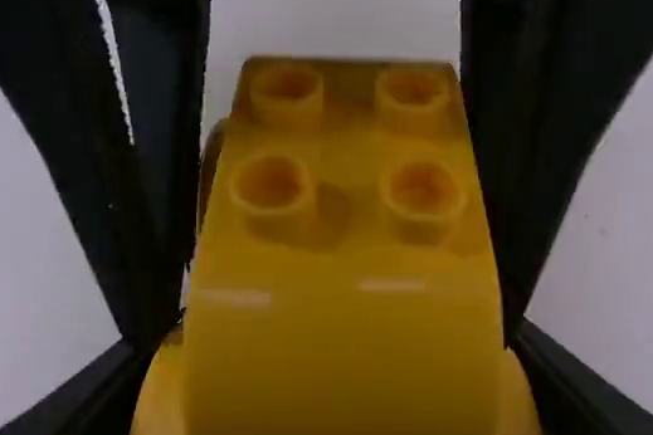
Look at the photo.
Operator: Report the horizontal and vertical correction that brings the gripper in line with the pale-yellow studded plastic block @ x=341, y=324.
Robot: The lateral and vertical move bringing the gripper in line with the pale-yellow studded plastic block is 0 millimeters right and 33 millimeters up.
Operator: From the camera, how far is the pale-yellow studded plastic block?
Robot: From the lens, the pale-yellow studded plastic block is about 53 millimeters away.
